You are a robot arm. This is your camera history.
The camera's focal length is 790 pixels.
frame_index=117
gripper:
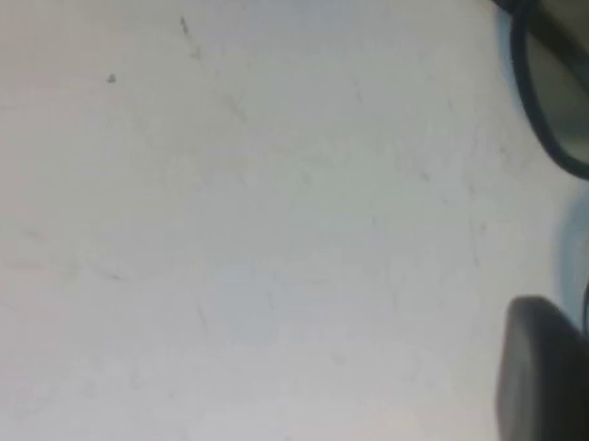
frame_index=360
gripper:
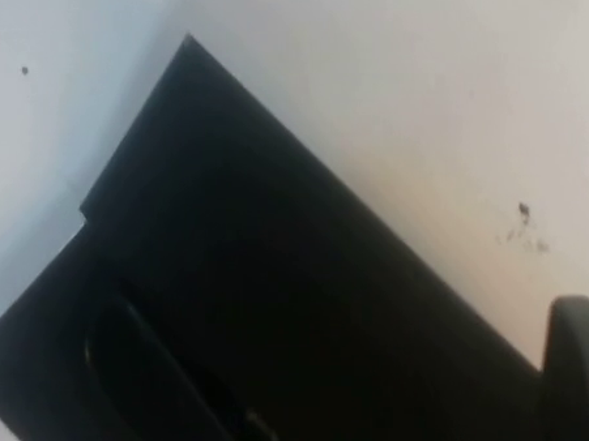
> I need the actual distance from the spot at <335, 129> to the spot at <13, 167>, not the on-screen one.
146 millimetres
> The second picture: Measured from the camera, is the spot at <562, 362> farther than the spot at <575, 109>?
nope
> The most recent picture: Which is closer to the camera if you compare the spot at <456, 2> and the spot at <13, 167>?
the spot at <456, 2>
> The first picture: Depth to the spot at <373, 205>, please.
243 millimetres
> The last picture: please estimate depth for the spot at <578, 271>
286 millimetres
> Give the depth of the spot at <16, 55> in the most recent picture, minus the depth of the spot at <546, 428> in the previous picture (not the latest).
240 millimetres
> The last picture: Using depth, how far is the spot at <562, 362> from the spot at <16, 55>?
309 millimetres
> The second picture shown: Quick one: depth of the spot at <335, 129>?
314 millimetres
